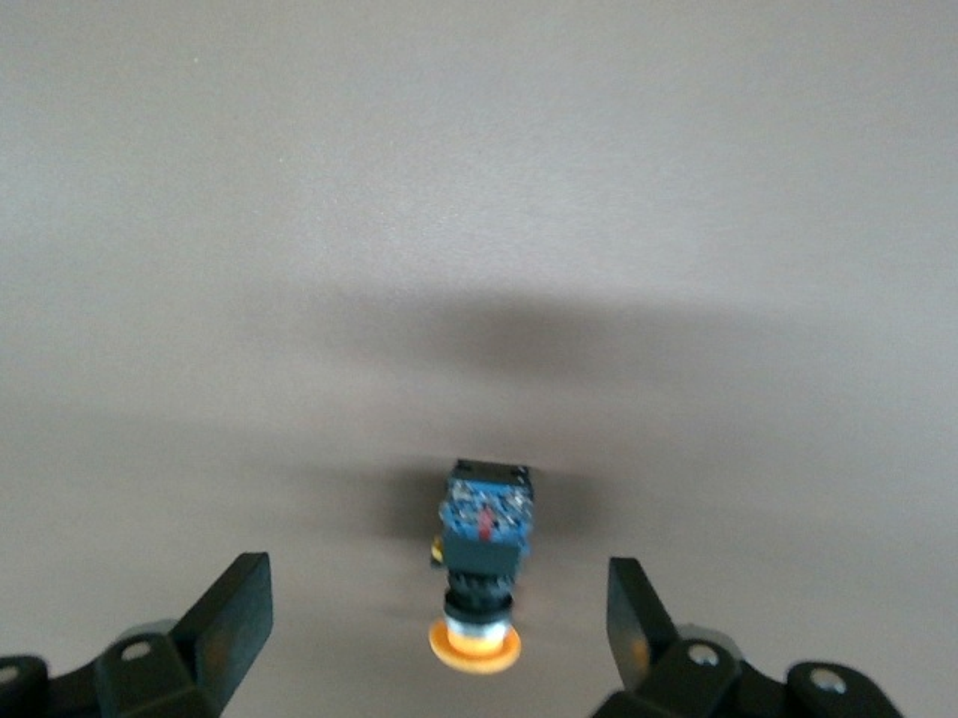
> How far must the arm move sideways so the gripper is aligned with the button seen at (x=482, y=563), in mm?
right: 11 millimeters
> Is the button seen at (x=482, y=563) still farther away than 43 millimeters along the line the tool tip is pointing?
yes
